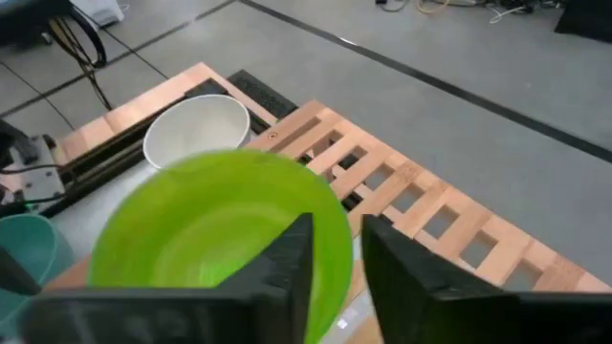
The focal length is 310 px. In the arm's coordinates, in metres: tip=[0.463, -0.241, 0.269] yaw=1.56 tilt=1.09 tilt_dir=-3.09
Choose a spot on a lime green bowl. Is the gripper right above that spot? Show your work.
Lime green bowl: at (205, 215)
Spot straight below the gripper: (345, 287)
Error right in the picture ≈ -0.084 m
Error up in the picture ≈ 0.049 m
Picture right, in the arm's axes = (cos(yaw), sin(yaw)) = (cos(1.56), sin(1.56)) = (0.011, 1.000)
Picture up, in the arm's axes = (-sin(yaw), cos(yaw)) = (-1.000, 0.011)
Move = error right · picture right + error up · picture up = -0.084 · (0.011, 1.000) + 0.049 · (-1.000, 0.011) = (-0.050, -0.083) m
Target = tip + move = (0.463, -0.241) + (-0.050, -0.083) = (0.413, -0.324) m
Distance to move = √((-0.050)² + (-0.083)²) = 0.097 m
Lined up (within 0.02 m)? 0.097 ≥ 0.02, so no
